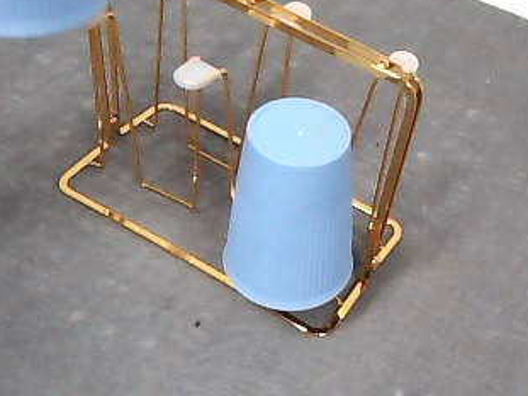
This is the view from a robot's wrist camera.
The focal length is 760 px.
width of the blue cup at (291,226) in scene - 6.5 cm
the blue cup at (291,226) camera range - 41.1 cm
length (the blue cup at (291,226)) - 12.4 cm
